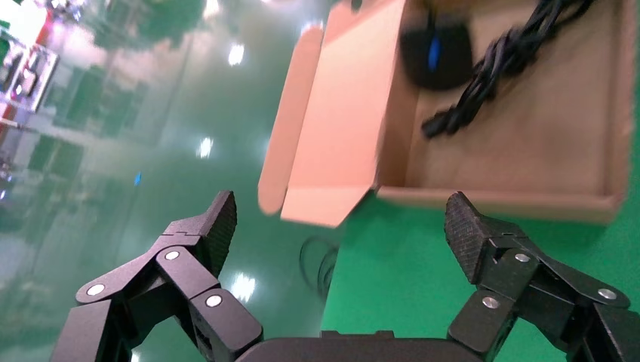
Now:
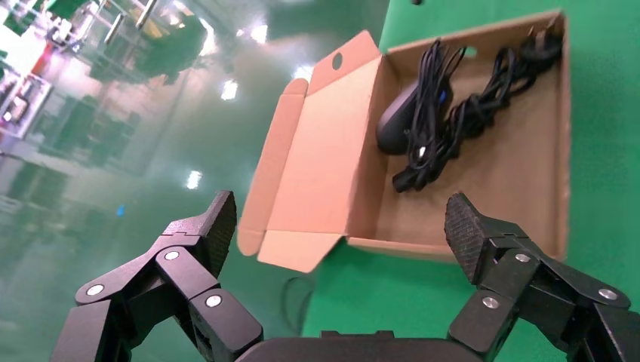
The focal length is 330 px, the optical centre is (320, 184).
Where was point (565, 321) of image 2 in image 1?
on the gripper
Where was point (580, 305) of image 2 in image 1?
on the gripper
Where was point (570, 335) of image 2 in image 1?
on the gripper
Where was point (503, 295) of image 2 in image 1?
on the gripper
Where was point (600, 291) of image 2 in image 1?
on the gripper
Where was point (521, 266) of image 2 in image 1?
on the gripper
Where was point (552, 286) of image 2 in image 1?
on the gripper
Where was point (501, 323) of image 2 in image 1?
on the gripper
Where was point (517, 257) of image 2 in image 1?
on the gripper
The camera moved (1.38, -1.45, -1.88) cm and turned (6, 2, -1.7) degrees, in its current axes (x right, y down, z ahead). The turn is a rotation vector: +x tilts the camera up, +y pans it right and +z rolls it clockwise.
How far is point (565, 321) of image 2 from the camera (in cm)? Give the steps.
Match in image 1: it moves with the camera, so can't triangulate
Depth ≈ 9.6 cm
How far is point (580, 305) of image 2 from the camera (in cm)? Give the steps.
Match in image 1: it moves with the camera, so can't triangulate
Depth ≈ 9.1 cm
